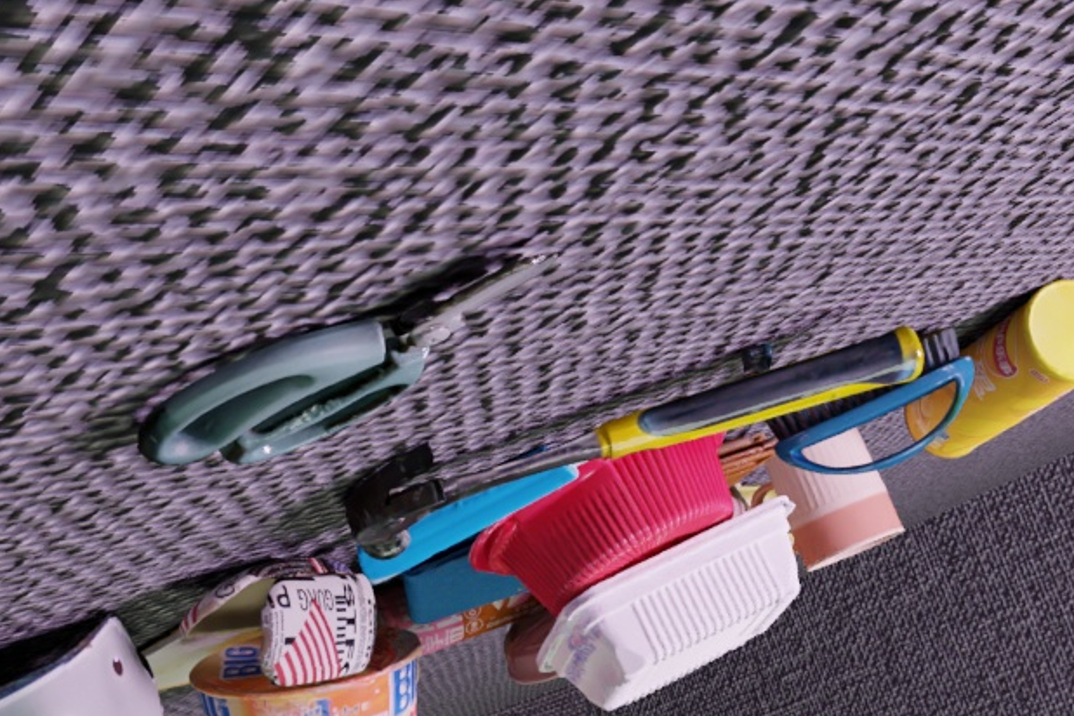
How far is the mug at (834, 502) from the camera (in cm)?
127.4
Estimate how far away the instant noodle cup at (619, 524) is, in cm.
101.8
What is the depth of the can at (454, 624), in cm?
121.7
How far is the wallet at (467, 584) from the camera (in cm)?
111.7
